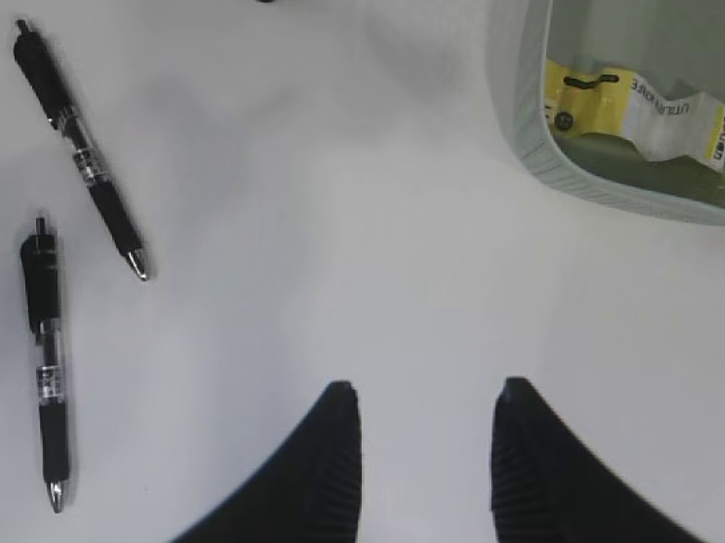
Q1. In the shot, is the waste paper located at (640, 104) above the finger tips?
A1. yes

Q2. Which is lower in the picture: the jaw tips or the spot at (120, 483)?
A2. the spot at (120, 483)

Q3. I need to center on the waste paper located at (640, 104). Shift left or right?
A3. right

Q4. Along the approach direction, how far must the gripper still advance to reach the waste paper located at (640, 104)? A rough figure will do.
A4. 26 cm

